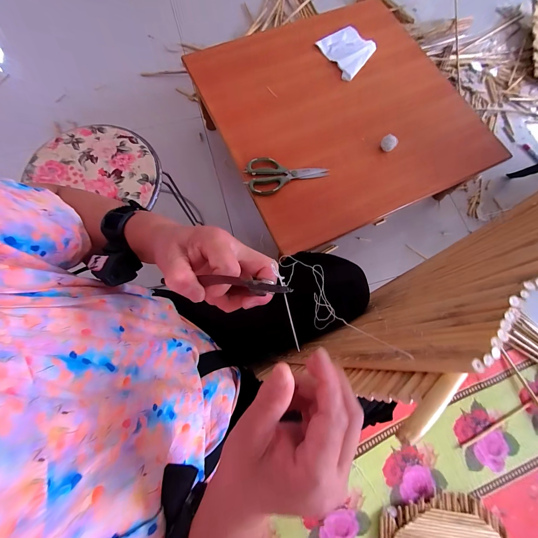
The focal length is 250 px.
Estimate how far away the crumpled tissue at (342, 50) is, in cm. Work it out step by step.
Edge pixels: (322, 38), (353, 78)
Physical size across the view ≈ 15.5 cm
Apparent size = √((353 − 322)² + (78 − 38)²) = 51 px
Distance from the camera = focal length × physical size / apparent size = 250 × 15.5 / 51 = 76.0 cm
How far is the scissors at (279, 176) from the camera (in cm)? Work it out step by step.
Edge pixels: (244, 173), (328, 173)
Physical size across the view ≈ 21.5 cm
Apparent size = 328 − 244 = 84 px
Distance from the camera = focal length × physical size / apparent size = 250 × 21.5 / 84 = 64.0 cm
